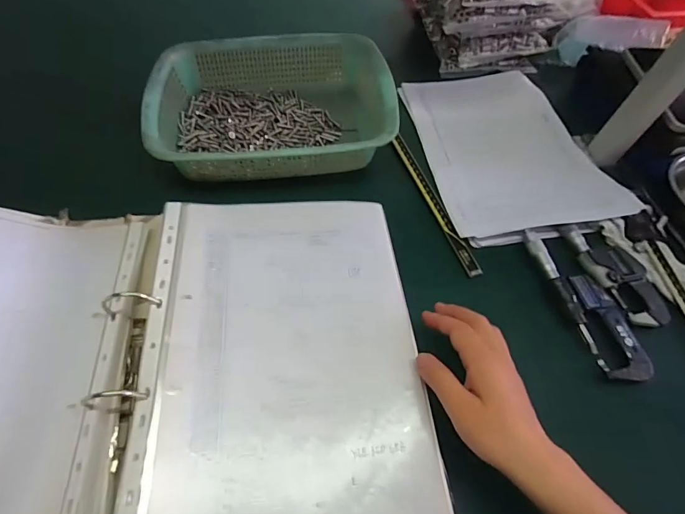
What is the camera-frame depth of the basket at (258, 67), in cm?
53.0
